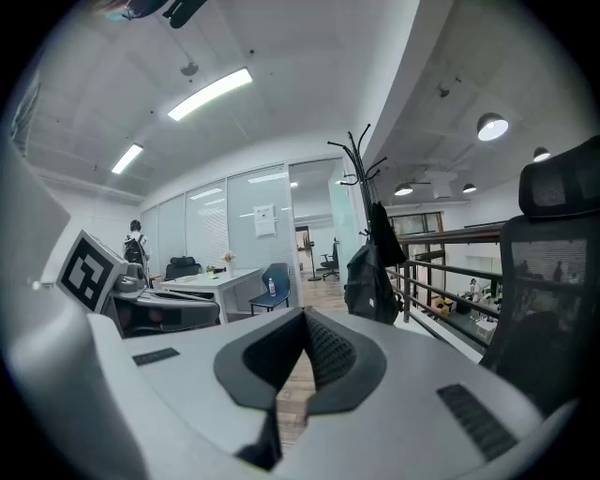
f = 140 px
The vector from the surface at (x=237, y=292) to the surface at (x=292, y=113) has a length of three hundred twenty-three centimetres.
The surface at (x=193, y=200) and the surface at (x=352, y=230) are two hundred ninety-seven centimetres apart.
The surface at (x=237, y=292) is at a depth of two hundred nine centimetres.
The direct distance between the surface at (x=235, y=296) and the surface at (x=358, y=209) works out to two hundred thirty-four centimetres.
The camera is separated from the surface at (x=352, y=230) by two hundred three centimetres.
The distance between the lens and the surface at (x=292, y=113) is two hundred six centimetres.
